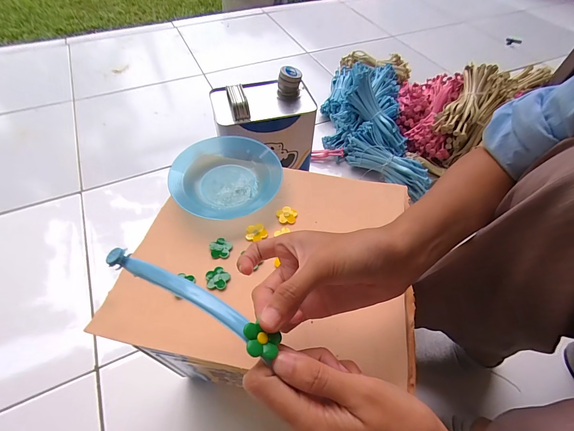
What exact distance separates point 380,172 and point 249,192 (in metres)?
0.41

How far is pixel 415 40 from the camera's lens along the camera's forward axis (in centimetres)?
126.2

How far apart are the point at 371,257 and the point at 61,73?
132.6 centimetres

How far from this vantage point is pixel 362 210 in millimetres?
352

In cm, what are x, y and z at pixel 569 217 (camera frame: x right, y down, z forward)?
(19.8, 0.1, 20.7)

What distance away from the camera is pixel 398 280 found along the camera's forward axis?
0.673 feet

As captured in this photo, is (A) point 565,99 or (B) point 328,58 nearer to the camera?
(A) point 565,99

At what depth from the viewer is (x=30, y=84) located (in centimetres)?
104.8

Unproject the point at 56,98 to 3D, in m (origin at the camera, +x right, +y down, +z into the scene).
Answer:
(-0.866, -0.441, 1.111)

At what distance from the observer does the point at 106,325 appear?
261mm

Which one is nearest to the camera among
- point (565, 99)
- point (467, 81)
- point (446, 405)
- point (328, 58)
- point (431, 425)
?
point (431, 425)

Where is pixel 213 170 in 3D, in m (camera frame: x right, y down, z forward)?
(-0.093, -0.057, 0.375)

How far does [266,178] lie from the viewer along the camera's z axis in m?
0.36

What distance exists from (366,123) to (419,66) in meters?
0.93

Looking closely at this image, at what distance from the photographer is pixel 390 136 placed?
0.69 m

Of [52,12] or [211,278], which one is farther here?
[52,12]

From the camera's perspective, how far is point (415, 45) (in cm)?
127.7

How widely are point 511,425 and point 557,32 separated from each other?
195.1 centimetres

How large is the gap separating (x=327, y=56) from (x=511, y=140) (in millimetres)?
1000

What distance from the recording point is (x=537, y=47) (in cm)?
145.1

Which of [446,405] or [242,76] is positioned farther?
[242,76]

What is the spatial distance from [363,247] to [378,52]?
127.0 cm

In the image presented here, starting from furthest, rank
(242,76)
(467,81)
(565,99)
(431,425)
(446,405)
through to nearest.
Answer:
(242,76), (467,81), (446,405), (565,99), (431,425)
